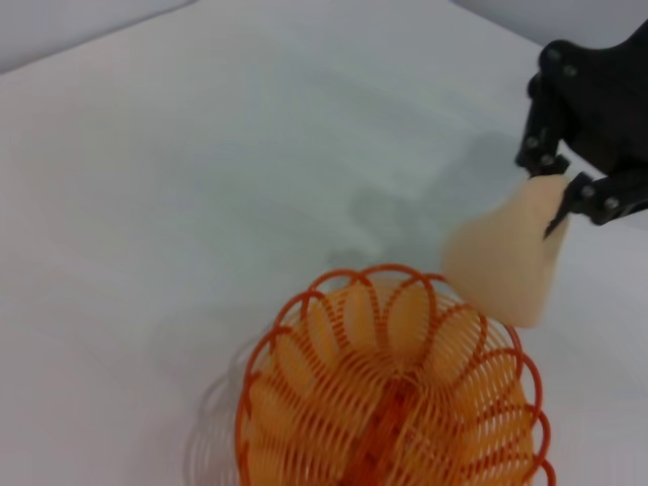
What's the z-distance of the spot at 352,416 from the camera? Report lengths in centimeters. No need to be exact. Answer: approx. 30 centimetres
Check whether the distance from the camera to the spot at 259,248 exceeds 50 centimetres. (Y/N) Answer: N
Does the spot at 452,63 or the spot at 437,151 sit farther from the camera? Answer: the spot at 452,63
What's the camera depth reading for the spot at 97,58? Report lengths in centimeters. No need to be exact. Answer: approx. 47 centimetres
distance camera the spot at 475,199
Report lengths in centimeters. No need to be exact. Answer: approx. 49 centimetres
